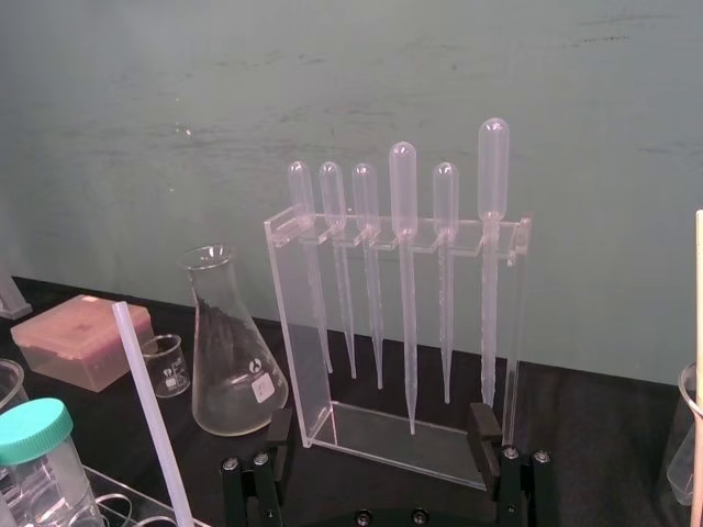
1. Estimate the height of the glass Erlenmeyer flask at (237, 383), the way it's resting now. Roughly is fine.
15 cm.
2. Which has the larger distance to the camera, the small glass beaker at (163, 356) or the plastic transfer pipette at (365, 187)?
The small glass beaker.
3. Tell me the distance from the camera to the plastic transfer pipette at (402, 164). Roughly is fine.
22 cm.
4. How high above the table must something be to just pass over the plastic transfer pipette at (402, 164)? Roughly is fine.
23 cm.
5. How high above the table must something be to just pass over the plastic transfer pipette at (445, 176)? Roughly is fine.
22 cm.
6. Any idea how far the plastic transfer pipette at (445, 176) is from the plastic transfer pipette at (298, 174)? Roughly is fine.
9 cm.
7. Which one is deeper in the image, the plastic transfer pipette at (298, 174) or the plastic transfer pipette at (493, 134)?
The plastic transfer pipette at (298, 174).
